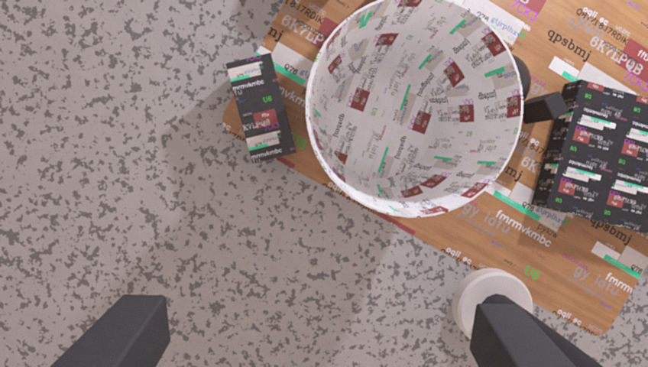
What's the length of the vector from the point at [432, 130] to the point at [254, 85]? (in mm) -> 207 mm
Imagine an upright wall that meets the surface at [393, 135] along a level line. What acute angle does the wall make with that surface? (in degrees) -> 90°
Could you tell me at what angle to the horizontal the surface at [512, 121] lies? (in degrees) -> 89°
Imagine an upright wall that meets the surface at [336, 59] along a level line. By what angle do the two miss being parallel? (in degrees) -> 10°
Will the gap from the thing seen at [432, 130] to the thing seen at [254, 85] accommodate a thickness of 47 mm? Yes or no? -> no
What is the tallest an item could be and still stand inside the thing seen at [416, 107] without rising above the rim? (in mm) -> 138 mm
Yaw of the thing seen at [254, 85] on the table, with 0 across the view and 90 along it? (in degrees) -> 76°
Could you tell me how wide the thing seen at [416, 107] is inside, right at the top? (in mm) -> 170 mm
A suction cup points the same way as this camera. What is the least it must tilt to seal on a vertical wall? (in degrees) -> 85°
